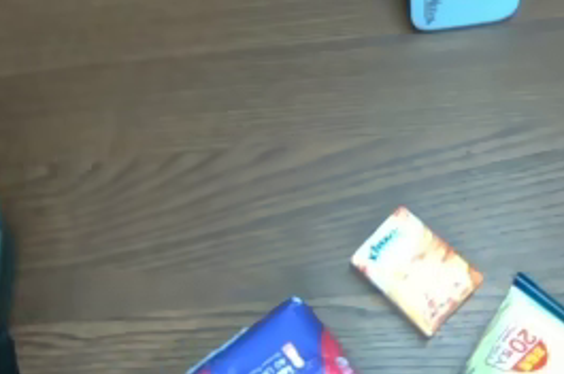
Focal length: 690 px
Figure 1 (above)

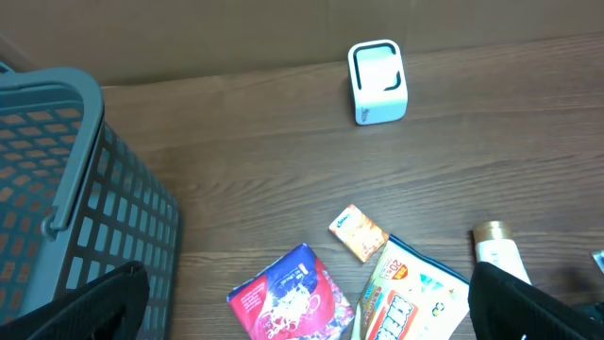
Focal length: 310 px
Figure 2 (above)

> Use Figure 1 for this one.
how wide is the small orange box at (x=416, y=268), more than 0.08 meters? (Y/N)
N
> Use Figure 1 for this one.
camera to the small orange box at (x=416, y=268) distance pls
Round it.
I'd estimate 0.47 meters.
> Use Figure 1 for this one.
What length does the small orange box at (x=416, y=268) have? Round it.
Around 0.08 meters long.
